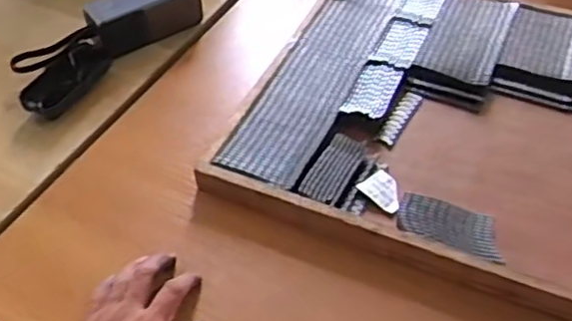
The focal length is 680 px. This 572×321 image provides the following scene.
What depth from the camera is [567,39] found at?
2.458 ft

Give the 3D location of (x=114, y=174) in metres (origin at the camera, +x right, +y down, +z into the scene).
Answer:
(-0.169, 0.014, 0.669)

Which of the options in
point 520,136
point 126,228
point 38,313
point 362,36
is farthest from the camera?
point 362,36

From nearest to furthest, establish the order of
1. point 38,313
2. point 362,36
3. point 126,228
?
1. point 38,313
2. point 126,228
3. point 362,36

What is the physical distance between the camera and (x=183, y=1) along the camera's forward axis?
2.620 feet

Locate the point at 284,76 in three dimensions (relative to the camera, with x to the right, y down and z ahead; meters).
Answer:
(-0.002, -0.090, 0.730)

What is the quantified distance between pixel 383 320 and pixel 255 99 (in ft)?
0.890

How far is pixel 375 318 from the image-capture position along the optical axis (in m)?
0.551

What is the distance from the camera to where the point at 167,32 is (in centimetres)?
78.7

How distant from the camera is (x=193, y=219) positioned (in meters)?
0.625

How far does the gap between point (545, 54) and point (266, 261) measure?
0.389 meters

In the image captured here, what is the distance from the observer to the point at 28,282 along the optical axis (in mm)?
587

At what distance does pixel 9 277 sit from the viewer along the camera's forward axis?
1.938 ft

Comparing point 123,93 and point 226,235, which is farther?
point 123,93

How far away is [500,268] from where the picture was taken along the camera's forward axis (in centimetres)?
55.7

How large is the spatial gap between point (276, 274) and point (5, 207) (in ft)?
0.872

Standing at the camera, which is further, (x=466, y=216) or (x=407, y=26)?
(x=407, y=26)

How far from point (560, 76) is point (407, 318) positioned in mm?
350

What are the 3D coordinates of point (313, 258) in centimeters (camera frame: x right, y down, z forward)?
(2.4, 8.5, 59.4)

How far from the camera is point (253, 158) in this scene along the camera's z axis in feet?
2.134

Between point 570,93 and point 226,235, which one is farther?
point 570,93

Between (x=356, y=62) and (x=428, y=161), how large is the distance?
0.479ft

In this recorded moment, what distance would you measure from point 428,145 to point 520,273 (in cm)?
16.9
